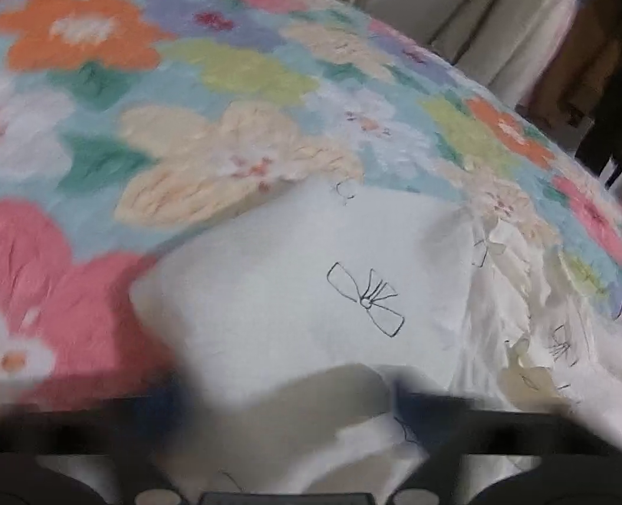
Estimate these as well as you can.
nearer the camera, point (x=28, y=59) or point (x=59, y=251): Point (x=59, y=251).
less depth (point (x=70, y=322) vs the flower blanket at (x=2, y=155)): Point (x=70, y=322).
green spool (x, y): Green spool not found.
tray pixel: Tray not visible.
